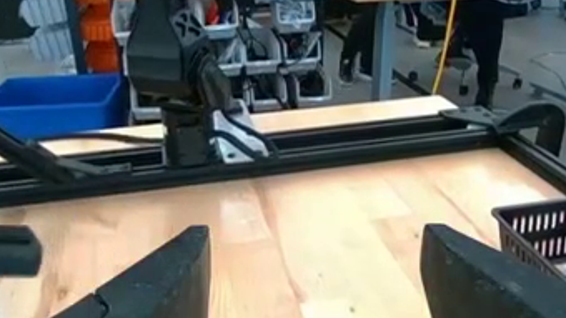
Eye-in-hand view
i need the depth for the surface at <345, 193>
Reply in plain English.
From where the picture was taken, the surface at <345, 193> is about 22.1 in away.
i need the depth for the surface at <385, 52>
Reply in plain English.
From where the picture was taken, the surface at <385, 52> is about 99.7 in away.
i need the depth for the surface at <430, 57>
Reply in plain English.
From where the picture was taken, the surface at <430, 57> is about 139.4 in away.
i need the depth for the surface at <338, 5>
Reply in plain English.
From where the picture was taken, the surface at <338, 5> is about 96.8 in away.
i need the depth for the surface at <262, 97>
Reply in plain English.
From where the picture was taken, the surface at <262, 97> is about 90.2 in away.
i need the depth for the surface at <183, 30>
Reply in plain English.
From where the picture was taken, the surface at <183, 30> is about 20.3 in away.
